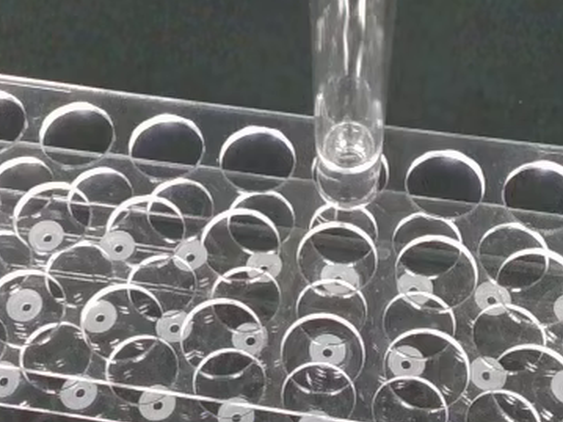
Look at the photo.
Measured from the camera, point column 25, row 323 is 30 centimeters away.
Measured from the camera, point column 305, row 371 is 29 centimeters away.
Measured from the camera, point column 104, row 35 is 35 centimeters away.
Measured from the camera, point column 74, row 91 is 25 centimeters away.
Measured from the camera, point column 267, row 85 is 34 centimeters away.
Measured from the camera, point column 533, row 165 is 24 centimeters away.
Along the camera's viewing axis, point column 251, row 135 is 25 centimeters out.
Measured point to point, point column 251, row 135 and point column 267, row 85 are 9 centimeters apart.
